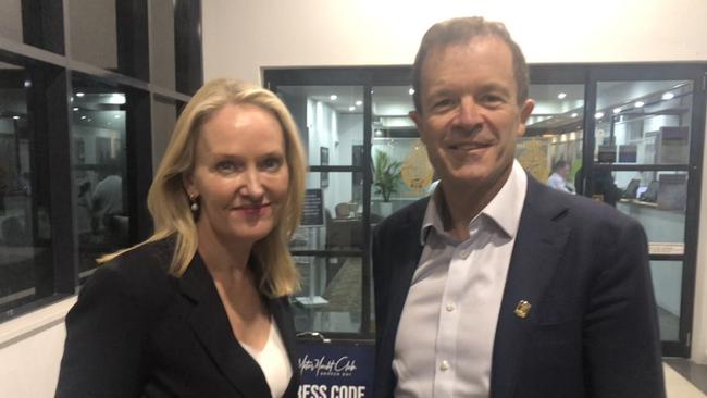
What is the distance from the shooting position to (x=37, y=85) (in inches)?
109

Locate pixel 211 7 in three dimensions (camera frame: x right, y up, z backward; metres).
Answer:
(-1.22, 1.64, -4.29)

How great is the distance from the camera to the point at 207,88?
1271 mm

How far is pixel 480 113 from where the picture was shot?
1117mm

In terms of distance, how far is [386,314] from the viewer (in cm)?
140

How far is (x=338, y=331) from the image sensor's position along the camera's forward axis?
4652mm

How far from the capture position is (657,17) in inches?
157

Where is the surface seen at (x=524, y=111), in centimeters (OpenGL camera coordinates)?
(41, 21, -120)

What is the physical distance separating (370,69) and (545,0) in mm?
1508

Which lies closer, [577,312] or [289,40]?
[577,312]

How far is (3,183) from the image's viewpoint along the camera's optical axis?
253 centimetres

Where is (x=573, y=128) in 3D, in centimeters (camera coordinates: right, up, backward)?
(193, 62, -439)

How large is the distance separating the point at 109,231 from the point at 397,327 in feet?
9.87

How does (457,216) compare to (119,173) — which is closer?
(457,216)

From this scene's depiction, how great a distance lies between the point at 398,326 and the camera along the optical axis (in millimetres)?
1299

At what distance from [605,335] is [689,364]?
4.16m

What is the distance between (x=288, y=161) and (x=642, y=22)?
12.5ft

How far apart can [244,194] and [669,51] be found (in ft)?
13.5

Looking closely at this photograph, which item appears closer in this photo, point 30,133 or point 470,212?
point 470,212

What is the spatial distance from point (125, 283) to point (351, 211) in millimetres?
3555

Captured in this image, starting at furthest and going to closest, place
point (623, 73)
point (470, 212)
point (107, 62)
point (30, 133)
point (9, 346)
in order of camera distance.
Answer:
point (623, 73), point (107, 62), point (30, 133), point (9, 346), point (470, 212)

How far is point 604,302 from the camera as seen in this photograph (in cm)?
103

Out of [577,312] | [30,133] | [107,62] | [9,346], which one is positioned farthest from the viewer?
[107,62]
